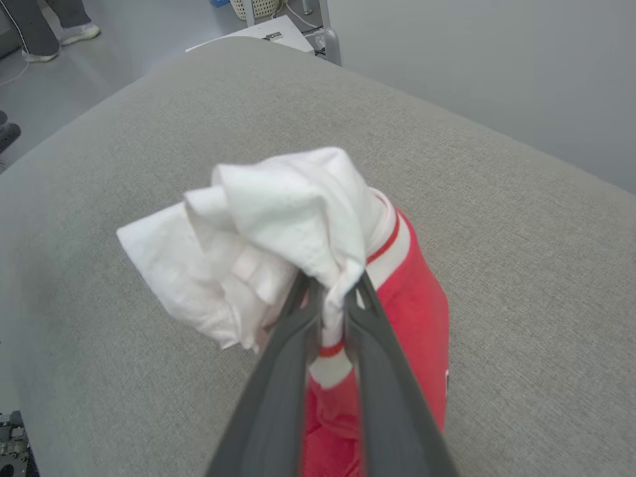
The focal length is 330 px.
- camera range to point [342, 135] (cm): 32.0
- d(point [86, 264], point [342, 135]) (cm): 27.2
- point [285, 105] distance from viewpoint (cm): 36.4
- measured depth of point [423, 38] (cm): 51.7
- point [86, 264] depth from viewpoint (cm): 30.3
